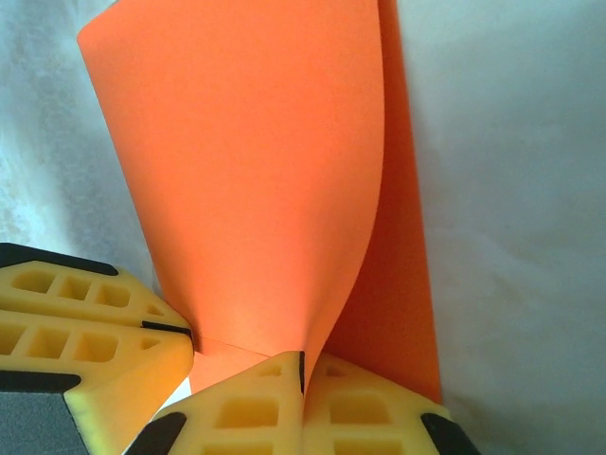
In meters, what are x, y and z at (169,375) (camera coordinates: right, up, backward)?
(-0.042, -0.046, -0.117)

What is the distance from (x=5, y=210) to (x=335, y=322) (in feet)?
0.90

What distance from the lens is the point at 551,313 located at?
57 mm

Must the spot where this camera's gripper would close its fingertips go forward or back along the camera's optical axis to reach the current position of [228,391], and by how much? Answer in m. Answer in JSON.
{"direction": "back", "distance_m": 0.022}

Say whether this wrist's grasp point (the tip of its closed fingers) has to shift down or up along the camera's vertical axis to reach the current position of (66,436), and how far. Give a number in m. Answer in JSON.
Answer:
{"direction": "down", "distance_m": 0.018}

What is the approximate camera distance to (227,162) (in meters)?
0.09

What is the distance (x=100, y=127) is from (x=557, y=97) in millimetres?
136

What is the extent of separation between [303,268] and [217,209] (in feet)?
0.10

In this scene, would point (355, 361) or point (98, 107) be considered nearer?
point (355, 361)

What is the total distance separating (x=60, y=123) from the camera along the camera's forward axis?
6.04 inches

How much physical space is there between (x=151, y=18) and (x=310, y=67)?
0.176 feet

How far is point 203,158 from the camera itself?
3.88 inches

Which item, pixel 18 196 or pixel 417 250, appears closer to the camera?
pixel 417 250

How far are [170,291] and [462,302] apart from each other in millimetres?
99

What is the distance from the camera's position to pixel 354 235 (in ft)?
0.25

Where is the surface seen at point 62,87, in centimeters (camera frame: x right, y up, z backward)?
(-9.4, 5.6, -14.3)

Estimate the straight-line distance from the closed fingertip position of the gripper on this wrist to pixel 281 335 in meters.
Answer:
0.01

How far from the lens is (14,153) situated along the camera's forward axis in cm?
20.3

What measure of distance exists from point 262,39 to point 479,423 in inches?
3.41

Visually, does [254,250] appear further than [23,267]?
No

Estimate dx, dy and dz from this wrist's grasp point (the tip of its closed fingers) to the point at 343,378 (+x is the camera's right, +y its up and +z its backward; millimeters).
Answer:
(7, 5, 18)

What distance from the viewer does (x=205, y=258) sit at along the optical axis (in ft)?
0.36

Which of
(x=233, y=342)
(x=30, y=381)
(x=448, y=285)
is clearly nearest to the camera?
(x=448, y=285)

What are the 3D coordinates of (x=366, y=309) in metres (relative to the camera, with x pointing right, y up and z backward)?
(0.013, -0.016, -0.078)

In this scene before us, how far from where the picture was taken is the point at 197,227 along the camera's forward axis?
10.9 cm

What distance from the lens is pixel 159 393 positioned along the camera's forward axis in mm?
115

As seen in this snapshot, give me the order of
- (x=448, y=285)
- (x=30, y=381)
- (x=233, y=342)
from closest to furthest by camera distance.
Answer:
(x=448, y=285), (x=30, y=381), (x=233, y=342)
